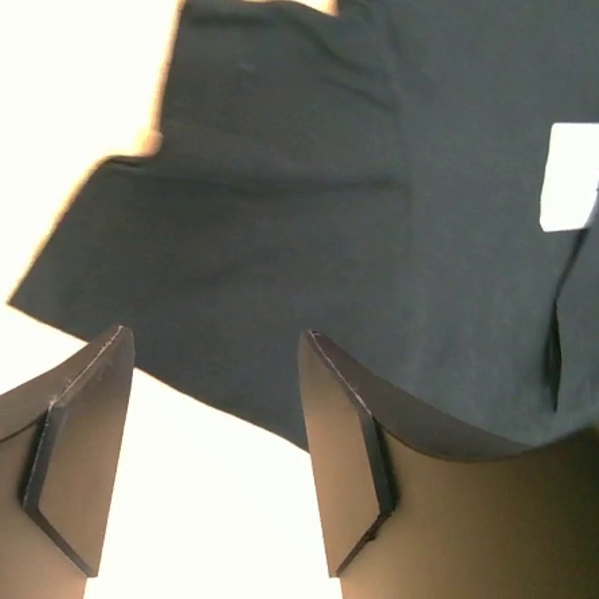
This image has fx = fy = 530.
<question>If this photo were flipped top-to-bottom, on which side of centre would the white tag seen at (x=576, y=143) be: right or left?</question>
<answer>right</answer>
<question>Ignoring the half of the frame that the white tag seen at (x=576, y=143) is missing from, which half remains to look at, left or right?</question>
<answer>right</answer>
